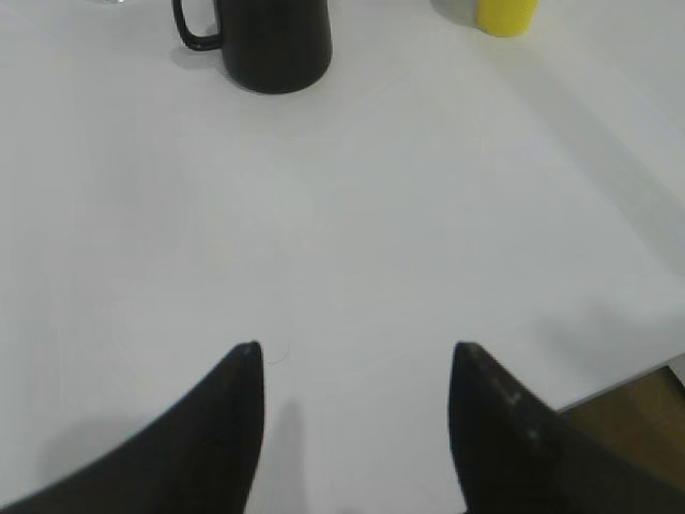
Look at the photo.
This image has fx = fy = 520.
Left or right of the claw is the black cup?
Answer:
left
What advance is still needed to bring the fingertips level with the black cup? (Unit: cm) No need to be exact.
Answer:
31 cm
